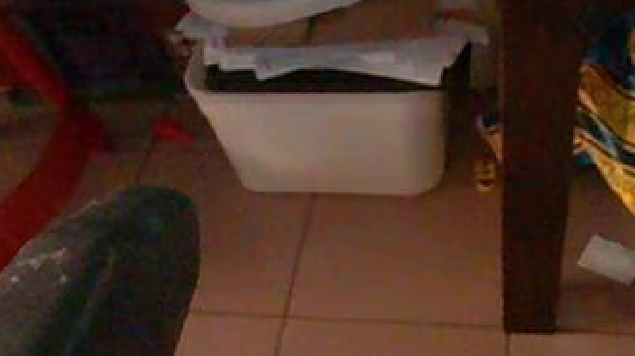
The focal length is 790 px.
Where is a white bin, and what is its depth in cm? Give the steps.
Position in the image: (293, 143)
Opposite edges: (208, 120), (446, 155)
Apparent size = √((446 - 208)² + (155 - 120)²) = 241 px
Real size ≈ 28.9 cm
Depth = focal length · real size / apparent size = 790 · 28.9 / 241 = 94.7 cm
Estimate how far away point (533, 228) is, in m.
0.737
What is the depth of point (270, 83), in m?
0.882
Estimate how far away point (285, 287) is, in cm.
95.0
